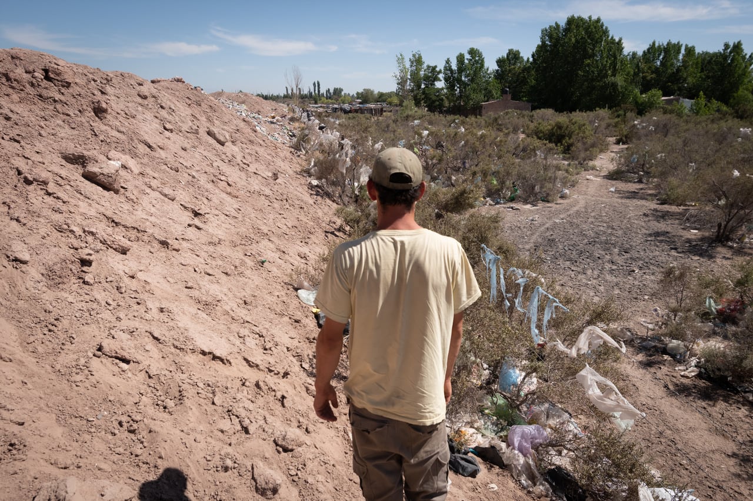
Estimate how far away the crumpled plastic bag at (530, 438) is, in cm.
289.5
